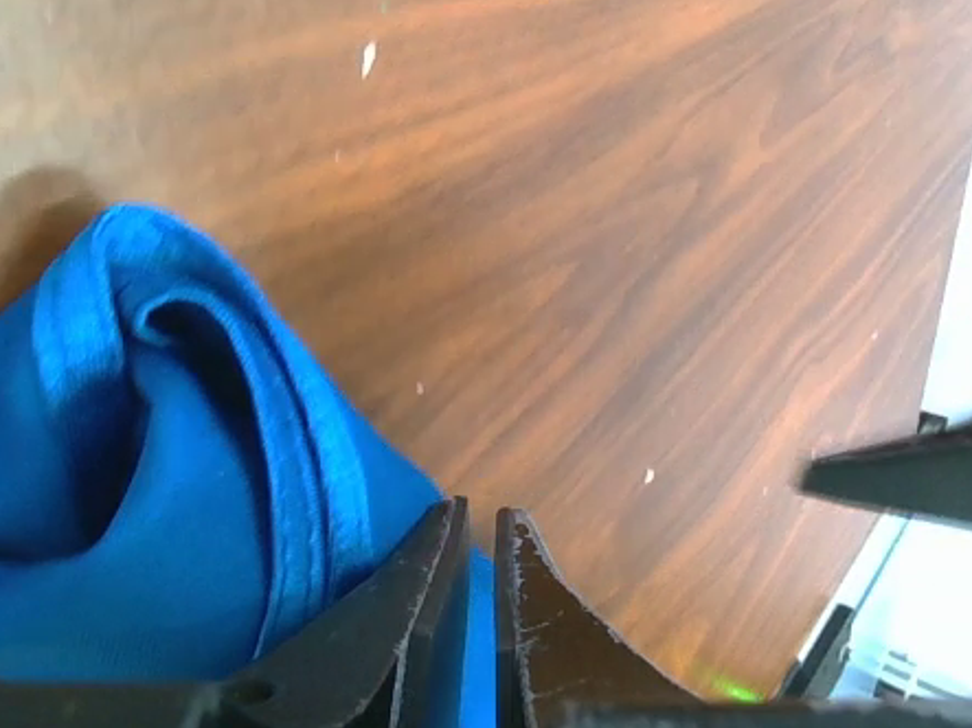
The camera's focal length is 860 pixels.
the blue cloth at 130,483 L-R distance from jaws (cm) = left: 4.0
